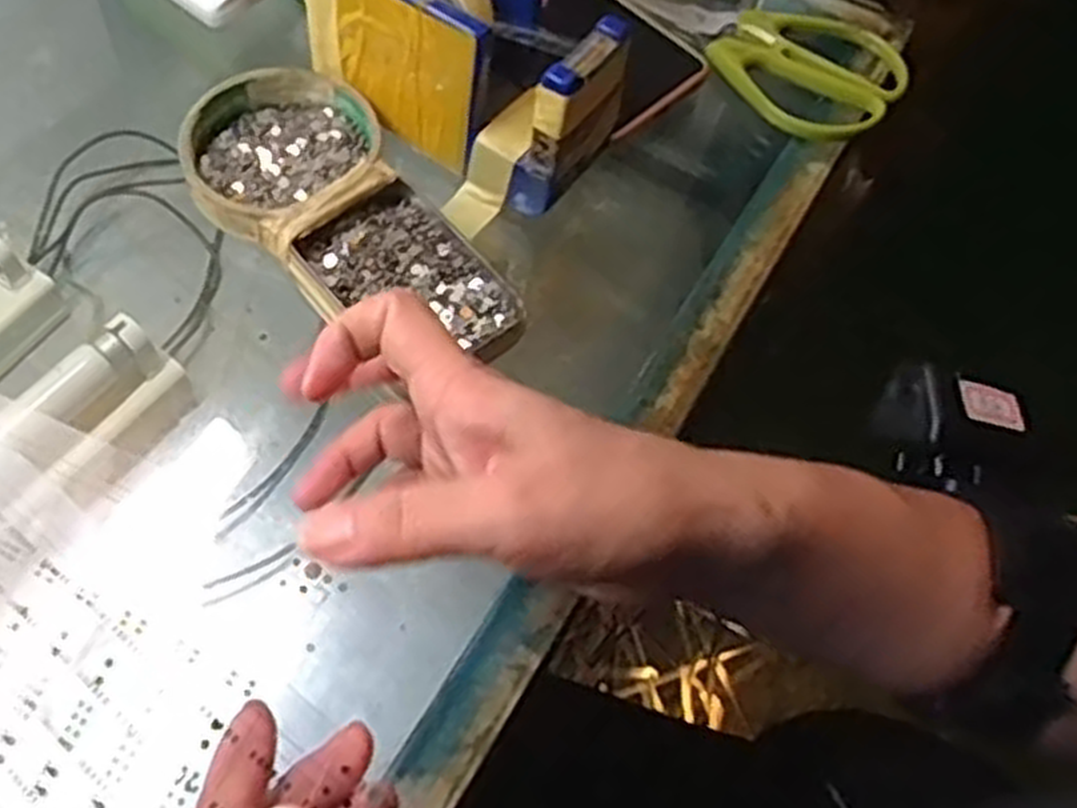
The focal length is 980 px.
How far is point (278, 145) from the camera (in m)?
0.41
